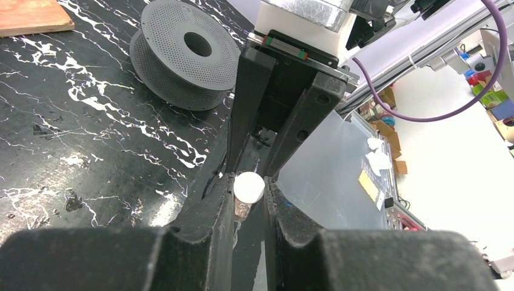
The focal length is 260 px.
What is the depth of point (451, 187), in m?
2.239
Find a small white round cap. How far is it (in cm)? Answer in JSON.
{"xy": [248, 183], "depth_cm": 12.9}
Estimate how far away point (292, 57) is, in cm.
16.2
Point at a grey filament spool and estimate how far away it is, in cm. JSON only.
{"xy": [184, 50], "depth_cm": 43.4}
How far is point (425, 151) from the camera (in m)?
2.614
